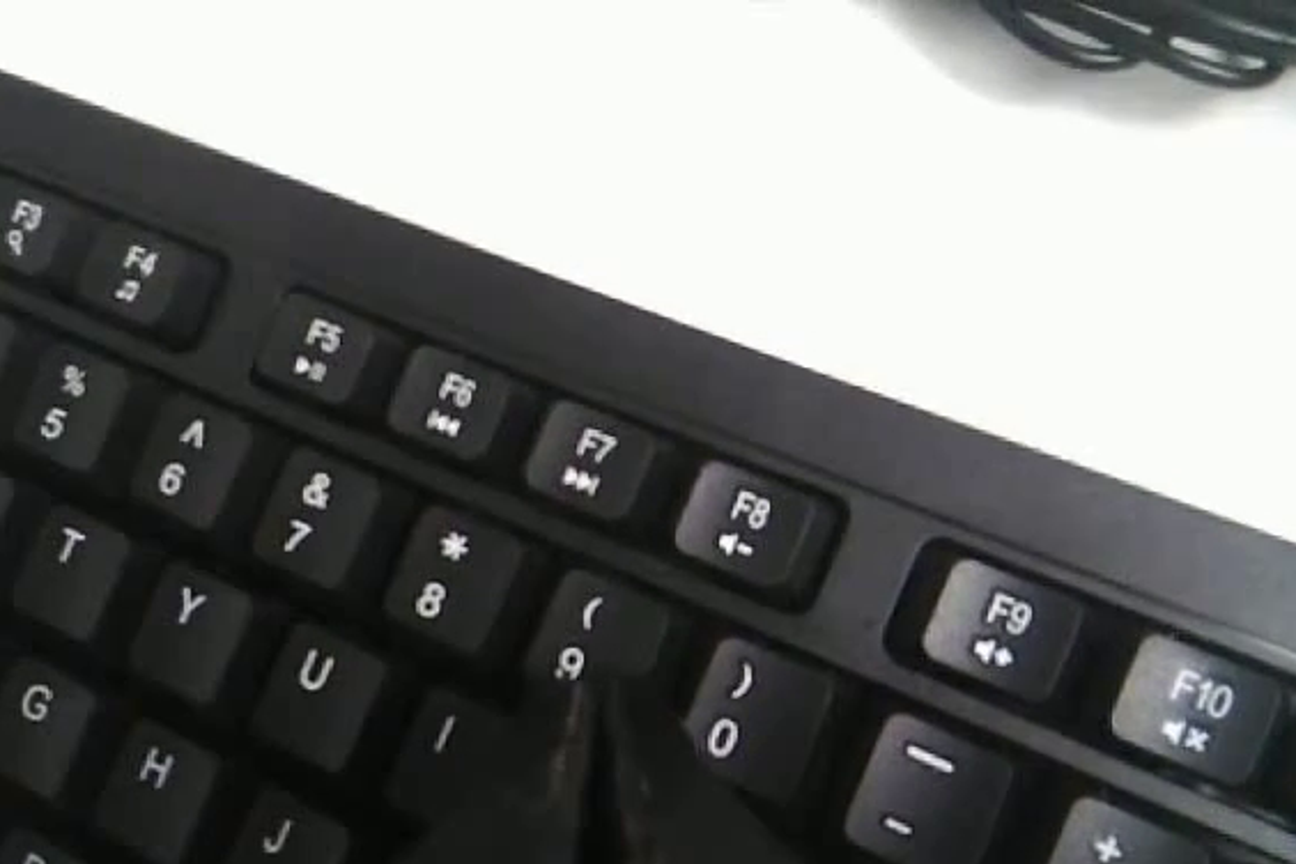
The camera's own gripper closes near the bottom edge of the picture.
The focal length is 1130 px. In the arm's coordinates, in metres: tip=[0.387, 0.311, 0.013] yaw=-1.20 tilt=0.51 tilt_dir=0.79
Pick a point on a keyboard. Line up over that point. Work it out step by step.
Keyboard: at (249, 481)
Going straight down, the gripper lands at: (608, 815)
Offset right in the picture ~ -0.048 m
Offset up in the picture ~ 0.038 m
Picture right, in the arm's axes = (cos(yaw), sin(yaw)) = (cos(-1.20), sin(-1.20)) = (0.362, -0.932)
Picture up, in the arm's axes = (-sin(yaw), cos(yaw)) = (0.932, 0.362)
Move = offset right * picture right + offset up * picture up = -0.048 * (0.362, -0.932) + 0.038 * (0.932, 0.362) = (0.018, 0.058) m
Goal = tip + move = (0.387, 0.311) + (0.018, 0.058) = (0.405, 0.369) m
Length of the move = sqrt(0.018**2 + 0.058**2) = 0.061 m
Lined up before moving (within 0.02 m)? 0.061 >= 0.02, so no
